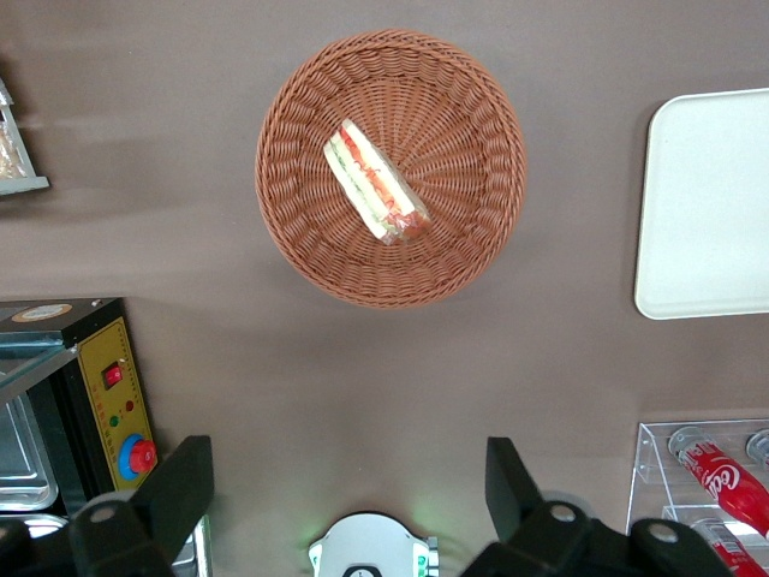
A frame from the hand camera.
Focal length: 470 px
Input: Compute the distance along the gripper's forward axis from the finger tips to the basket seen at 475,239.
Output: About 39.4 cm, forward only.
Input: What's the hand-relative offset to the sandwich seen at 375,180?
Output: Go 0.2 cm right, 11.4 cm up and 32.2 cm forward.
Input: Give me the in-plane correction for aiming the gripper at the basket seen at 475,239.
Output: You'd go 11.6 cm right and 5.2 cm up.
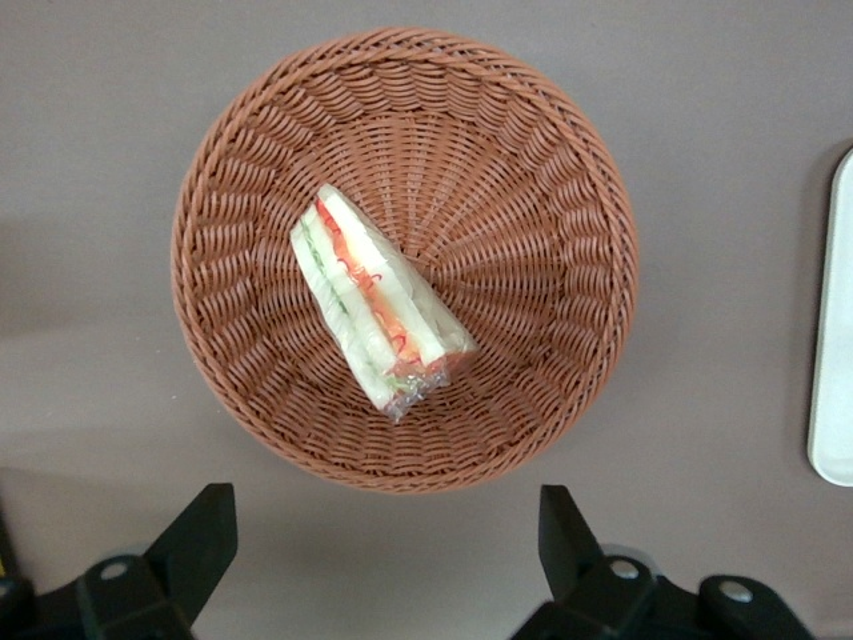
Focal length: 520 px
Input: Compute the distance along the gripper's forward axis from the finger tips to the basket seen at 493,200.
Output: About 20.5 cm, forward only.
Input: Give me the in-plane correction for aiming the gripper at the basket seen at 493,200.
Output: You'd go 5.6 cm right and 10.5 cm up.
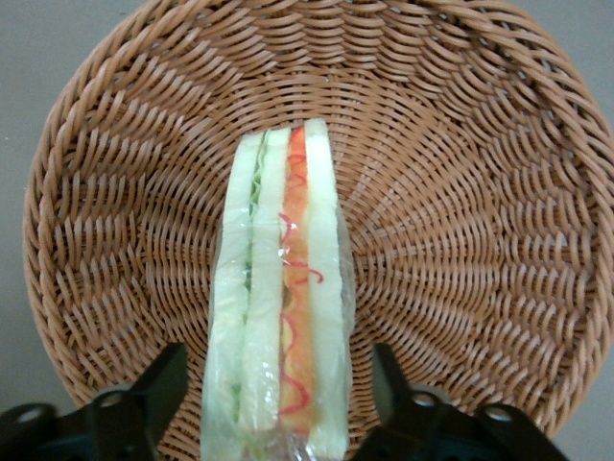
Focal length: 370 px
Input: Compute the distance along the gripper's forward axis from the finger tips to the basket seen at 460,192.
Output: About 5.6 cm, forward only.
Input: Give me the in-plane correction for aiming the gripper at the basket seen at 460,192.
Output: You'd go 9.7 cm right and 6.8 cm up.
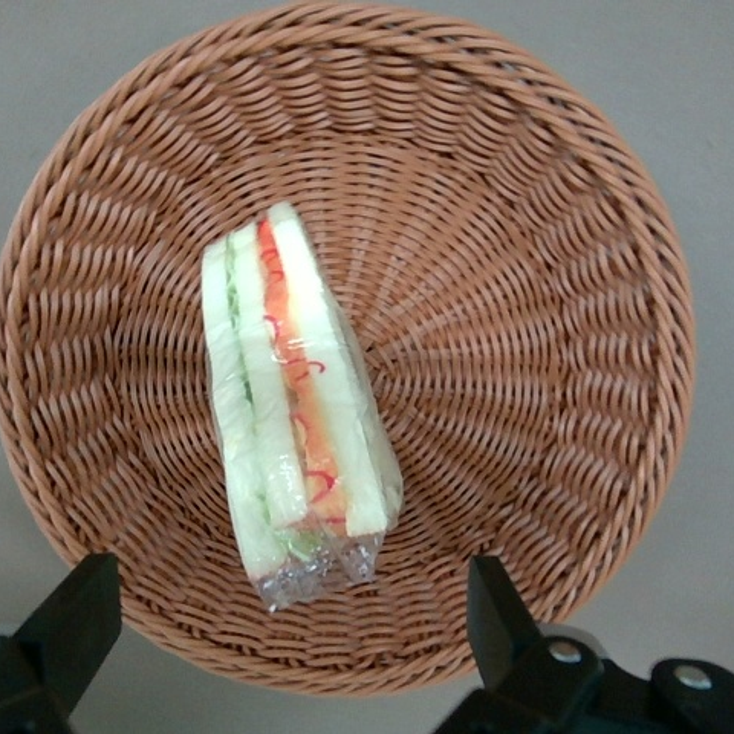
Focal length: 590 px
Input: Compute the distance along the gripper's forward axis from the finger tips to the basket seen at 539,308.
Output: About 12.7 cm, forward only.
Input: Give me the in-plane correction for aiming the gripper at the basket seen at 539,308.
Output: You'd go 10.5 cm right and 6.4 cm up.
